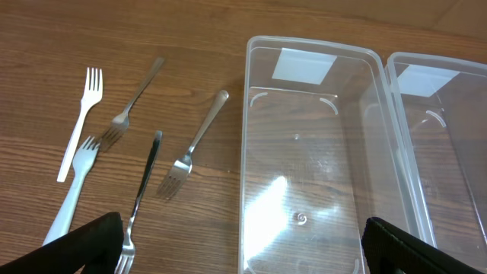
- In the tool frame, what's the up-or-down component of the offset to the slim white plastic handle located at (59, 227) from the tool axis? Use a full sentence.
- The tool-frame vertical offset from the gripper line to the slim white plastic handle located at (59, 227) comes out to 15.1 centimeters down.
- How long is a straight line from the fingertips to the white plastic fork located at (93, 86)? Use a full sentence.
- The separation between the fingertips and the white plastic fork located at (93, 86) measures 37.9 centimeters.
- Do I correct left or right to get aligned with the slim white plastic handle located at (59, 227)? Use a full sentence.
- To line up with the slim white plastic handle located at (59, 227), the gripper must shift left.
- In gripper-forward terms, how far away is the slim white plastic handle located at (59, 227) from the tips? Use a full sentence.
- Along the gripper's pointing direction, the slim white plastic handle located at (59, 227) lies ahead of the fingertips by 14.1 centimeters.
